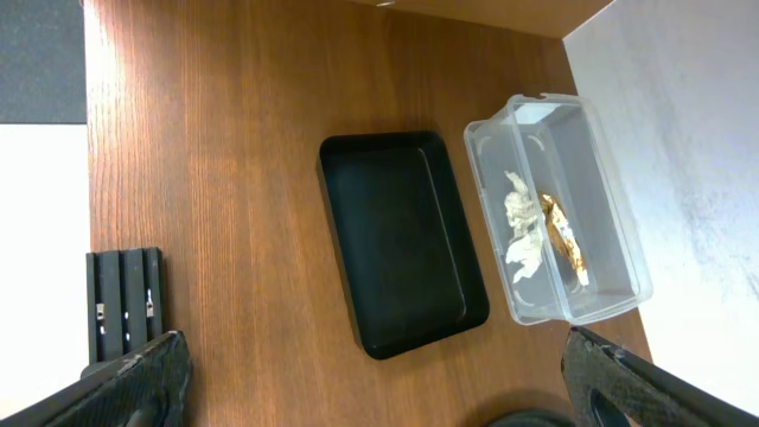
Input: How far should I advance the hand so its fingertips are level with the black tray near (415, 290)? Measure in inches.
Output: 13.4
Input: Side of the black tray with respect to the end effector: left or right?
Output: right
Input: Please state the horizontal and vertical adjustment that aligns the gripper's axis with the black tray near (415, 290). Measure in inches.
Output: right: 1.8, down: 9.5
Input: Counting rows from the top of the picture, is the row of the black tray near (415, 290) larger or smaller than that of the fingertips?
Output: smaller
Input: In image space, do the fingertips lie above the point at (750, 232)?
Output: no
